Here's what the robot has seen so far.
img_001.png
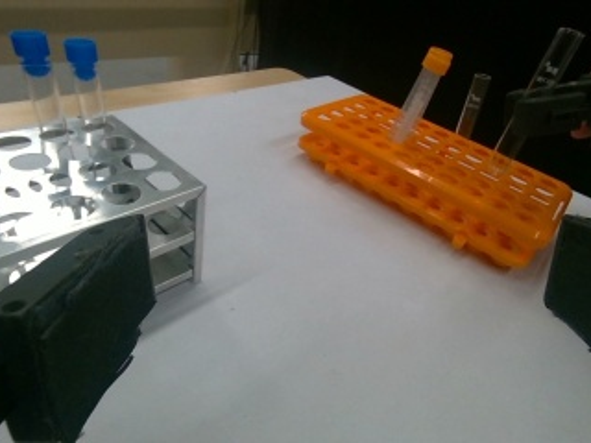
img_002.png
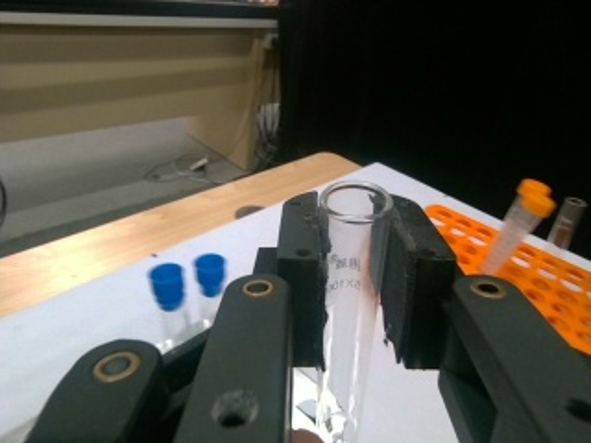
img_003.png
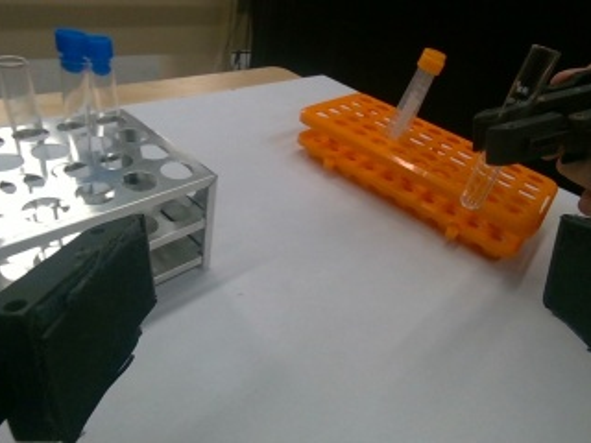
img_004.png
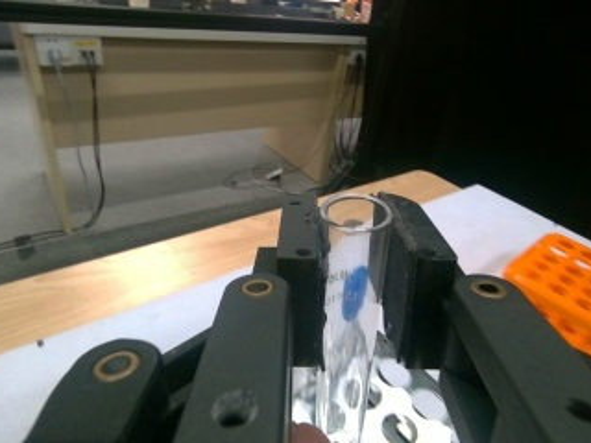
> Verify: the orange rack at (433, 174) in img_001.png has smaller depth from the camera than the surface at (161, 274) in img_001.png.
No.
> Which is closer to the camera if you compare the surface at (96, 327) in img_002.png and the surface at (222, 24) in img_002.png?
The surface at (96, 327) in img_002.png sits closer.
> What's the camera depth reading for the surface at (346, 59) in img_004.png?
That's 172.5 centimeters.
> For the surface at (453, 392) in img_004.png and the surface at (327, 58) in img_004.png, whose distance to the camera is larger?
The surface at (327, 58) in img_004.png is further away.
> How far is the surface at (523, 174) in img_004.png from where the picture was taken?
The camera is 116.3 centimeters from the surface at (523, 174) in img_004.png.
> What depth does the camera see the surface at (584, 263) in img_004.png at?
Close to 38.4 centimeters.
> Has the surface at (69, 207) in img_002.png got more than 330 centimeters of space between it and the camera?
No.
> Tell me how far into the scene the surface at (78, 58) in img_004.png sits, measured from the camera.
Approximately 121.9 centimeters.
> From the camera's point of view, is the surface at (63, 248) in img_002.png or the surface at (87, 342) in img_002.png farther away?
The more distant is the surface at (63, 248) in img_002.png.
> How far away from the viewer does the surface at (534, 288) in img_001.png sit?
The depth is 31.7 centimeters.
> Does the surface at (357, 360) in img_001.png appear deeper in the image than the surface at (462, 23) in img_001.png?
No.
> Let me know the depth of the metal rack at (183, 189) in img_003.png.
22.2 centimeters or so.
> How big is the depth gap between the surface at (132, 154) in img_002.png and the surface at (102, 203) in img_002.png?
Looks like 41.3 centimeters.
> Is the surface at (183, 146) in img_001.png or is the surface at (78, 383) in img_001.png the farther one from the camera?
That's the surface at (183, 146) in img_001.png.
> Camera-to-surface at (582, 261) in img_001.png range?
Around 8.2 centimeters.
